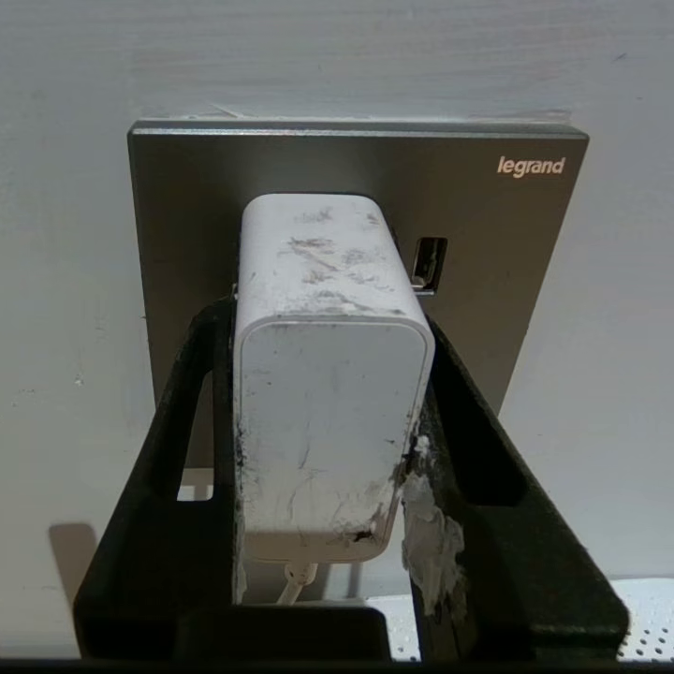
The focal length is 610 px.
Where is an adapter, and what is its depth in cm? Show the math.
Pixel: (331, 373)
Endpoints: (233, 398), (423, 398)
Apparent size = 423 - 233 = 190 px
Physical size ~ 2.9 cm
Depth = focal length * physical size / apparent size = 610 * 2.9 / 190 = 9.3 cm
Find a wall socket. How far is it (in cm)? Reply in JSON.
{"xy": [474, 215], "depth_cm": 12.0}
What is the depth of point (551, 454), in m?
0.172
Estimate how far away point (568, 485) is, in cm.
17.9
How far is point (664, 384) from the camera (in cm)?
15.8
